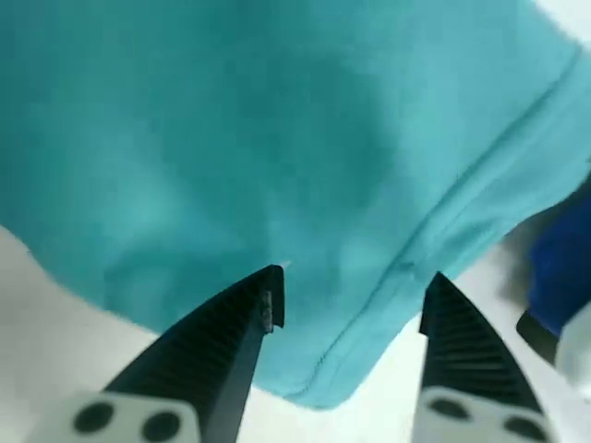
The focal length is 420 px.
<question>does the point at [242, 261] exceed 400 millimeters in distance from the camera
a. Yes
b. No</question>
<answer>b</answer>
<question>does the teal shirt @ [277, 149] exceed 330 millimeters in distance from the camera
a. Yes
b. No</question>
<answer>b</answer>
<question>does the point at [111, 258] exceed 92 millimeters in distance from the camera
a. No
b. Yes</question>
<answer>b</answer>
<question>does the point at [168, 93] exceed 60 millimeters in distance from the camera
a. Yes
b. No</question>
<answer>a</answer>
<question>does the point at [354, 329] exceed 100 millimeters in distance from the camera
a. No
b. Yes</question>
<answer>b</answer>
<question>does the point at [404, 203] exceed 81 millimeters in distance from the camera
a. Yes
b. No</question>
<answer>a</answer>
